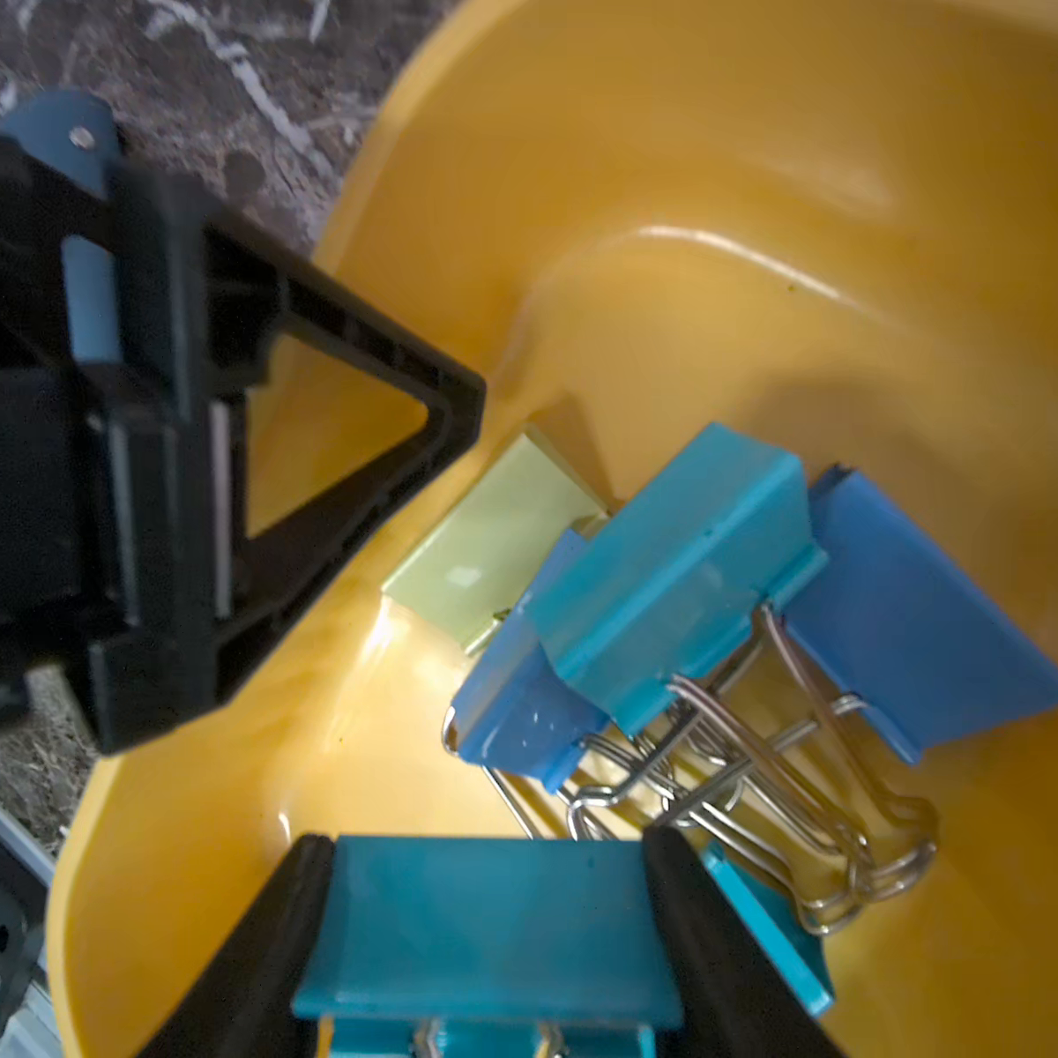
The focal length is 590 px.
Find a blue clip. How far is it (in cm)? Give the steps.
Position in the image: (897, 622)
Opposite edges: (844, 690), (962, 572)
Size in the image = √((962 - 844)² + (690 - 572)²) = 167 px
Actual size ≈ 3.0 cm
Depth = focal length · actual size / size in the image = 590 · 3.0 / 167 = 10.6 cm
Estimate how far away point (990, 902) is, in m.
0.116
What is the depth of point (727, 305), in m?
0.138
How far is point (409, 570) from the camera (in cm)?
14.7
